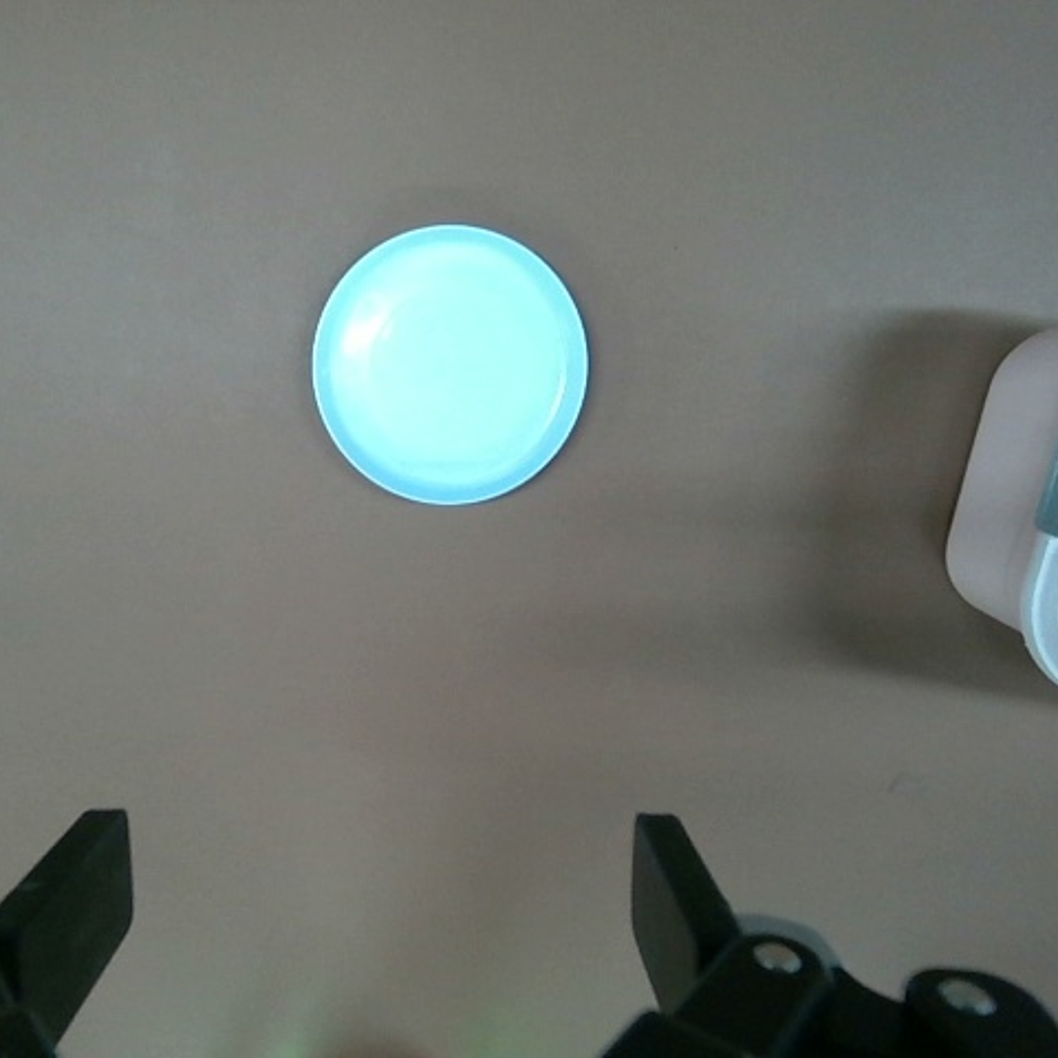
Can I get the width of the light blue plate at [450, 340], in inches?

For the light blue plate at [450, 340], the width is 7.3 in.

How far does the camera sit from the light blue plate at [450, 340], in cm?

The light blue plate at [450, 340] has a depth from the camera of 58.4 cm.

